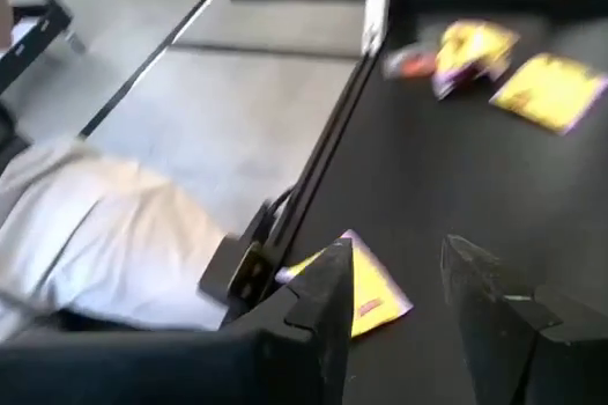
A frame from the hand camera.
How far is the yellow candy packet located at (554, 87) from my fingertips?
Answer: 0.350 m.
